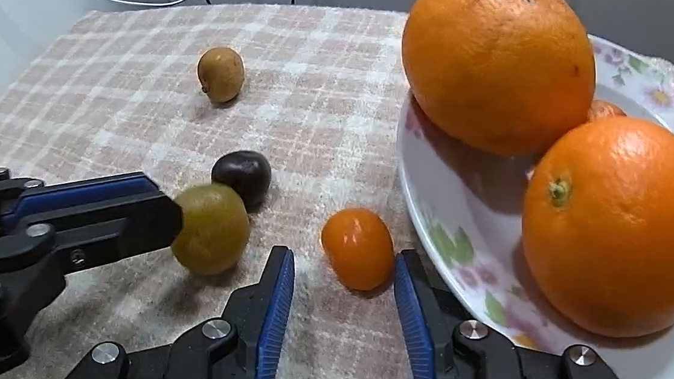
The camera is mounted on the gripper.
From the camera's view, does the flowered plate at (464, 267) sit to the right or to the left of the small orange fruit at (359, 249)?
right
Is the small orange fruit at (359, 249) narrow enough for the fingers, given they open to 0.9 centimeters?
no
